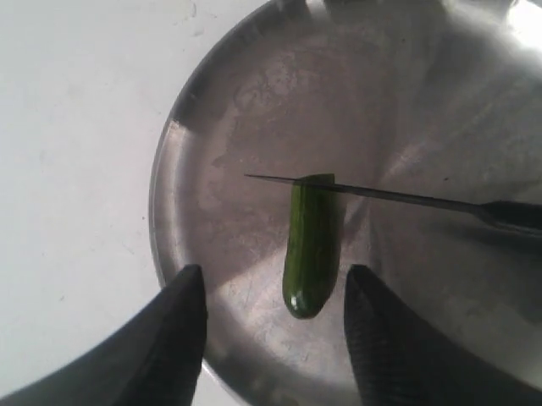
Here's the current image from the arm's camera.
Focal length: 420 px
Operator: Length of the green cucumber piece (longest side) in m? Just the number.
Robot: 0.076
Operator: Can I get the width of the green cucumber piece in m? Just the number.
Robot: 0.028
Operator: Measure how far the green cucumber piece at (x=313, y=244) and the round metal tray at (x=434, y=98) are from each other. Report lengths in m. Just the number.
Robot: 0.111
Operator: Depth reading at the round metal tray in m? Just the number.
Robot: 0.240
